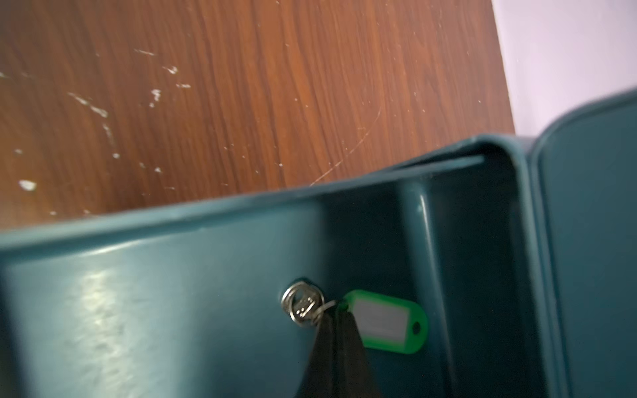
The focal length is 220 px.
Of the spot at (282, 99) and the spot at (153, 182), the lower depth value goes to the spot at (153, 182).
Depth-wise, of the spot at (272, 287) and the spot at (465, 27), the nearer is the spot at (272, 287).
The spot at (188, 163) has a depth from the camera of 158 millimeters.
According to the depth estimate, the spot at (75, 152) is 129 millimeters from the camera.
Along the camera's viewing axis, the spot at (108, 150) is 136 millimeters out.
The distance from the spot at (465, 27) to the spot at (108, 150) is 530 millimeters.
